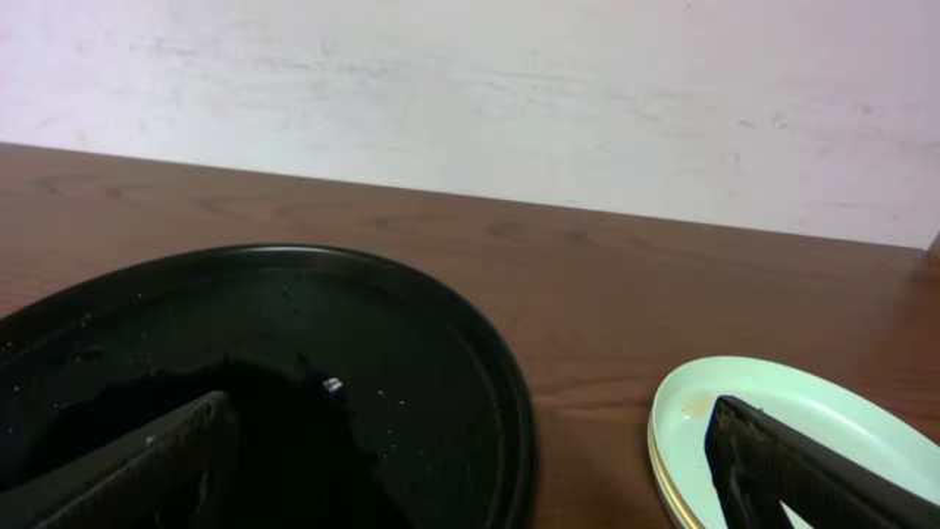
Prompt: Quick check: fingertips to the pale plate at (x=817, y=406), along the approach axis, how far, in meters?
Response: 0.185

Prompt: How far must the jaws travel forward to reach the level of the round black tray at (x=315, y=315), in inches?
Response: 10.1

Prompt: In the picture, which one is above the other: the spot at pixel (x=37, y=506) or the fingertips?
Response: The fingertips

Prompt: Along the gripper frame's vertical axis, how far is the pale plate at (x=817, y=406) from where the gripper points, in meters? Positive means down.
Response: 0.154

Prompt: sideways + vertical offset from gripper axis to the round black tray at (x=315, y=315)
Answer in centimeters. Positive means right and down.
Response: -12.2, 12.6

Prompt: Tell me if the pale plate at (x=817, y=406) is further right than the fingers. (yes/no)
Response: Yes

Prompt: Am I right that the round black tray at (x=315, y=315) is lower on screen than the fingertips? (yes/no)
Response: No

